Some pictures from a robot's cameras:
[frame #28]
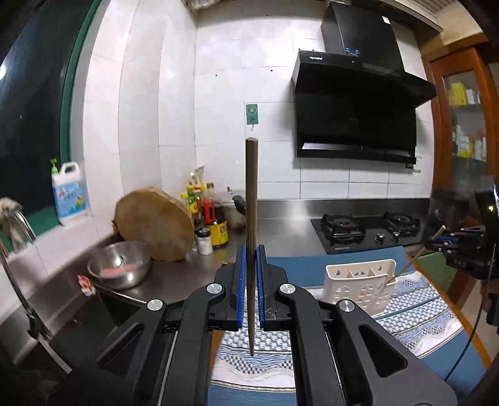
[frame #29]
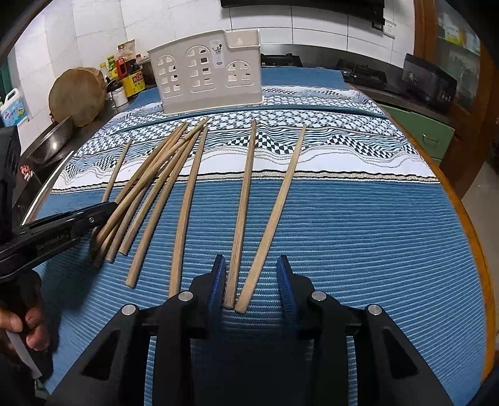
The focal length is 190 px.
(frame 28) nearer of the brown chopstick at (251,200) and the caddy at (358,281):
the brown chopstick
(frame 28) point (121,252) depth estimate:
66 cm
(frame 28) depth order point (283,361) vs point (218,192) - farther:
point (218,192)
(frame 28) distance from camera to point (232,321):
6 cm
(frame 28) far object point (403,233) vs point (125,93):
point (403,233)
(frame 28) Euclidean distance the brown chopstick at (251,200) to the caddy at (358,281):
38 cm
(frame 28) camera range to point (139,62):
63 cm
